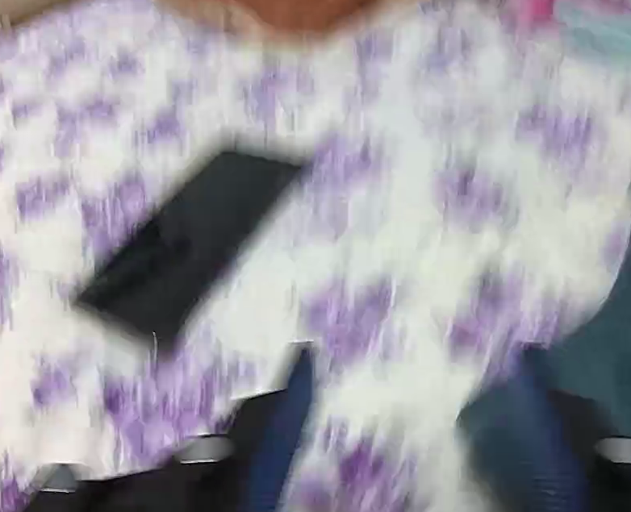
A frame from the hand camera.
**How far away from the viewer does the surface at 198,72 sit?
Options: 33.9 in | 8.1 in | 16.6 in | 69.2 in**
16.6 in

**Check which of the surface at 304,264 and the surface at 29,87 is farther from the camera.
Options: the surface at 304,264 | the surface at 29,87**
the surface at 29,87

**Which is the more distant of the surface at 424,187 and the surface at 247,50?
Options: the surface at 424,187 | the surface at 247,50**
the surface at 247,50

**Hey, which is nearer the camera, the surface at 55,136 or the surface at 557,135?
Options: the surface at 55,136 | the surface at 557,135**
the surface at 557,135

**What's the straight distance from the surface at 247,50 over to the surface at 55,136?
Options: 7.7 in | 16.6 in**
7.7 in

**Quick check: how far is the surface at 29,87 from the surface at 424,187?
Options: 33.6 in | 135.9 in | 67.6 in | 16.7 in**
16.7 in

